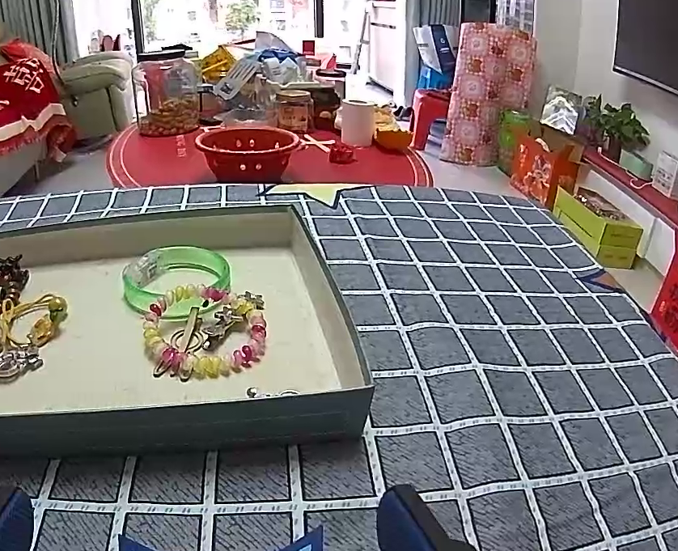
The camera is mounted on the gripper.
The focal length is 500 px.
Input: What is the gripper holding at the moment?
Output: Nothing
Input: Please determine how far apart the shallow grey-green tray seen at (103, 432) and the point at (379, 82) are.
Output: 448.4cm
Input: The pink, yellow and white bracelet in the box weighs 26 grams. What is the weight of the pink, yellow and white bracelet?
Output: The bracelet weighs 26 grams.
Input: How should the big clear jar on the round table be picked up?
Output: Firmly around its body, keeping it upright
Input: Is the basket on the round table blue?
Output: No, the basket on the round table is red.
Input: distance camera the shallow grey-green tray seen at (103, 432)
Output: 19.5cm
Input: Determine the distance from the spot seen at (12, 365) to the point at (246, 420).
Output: 15.2cm
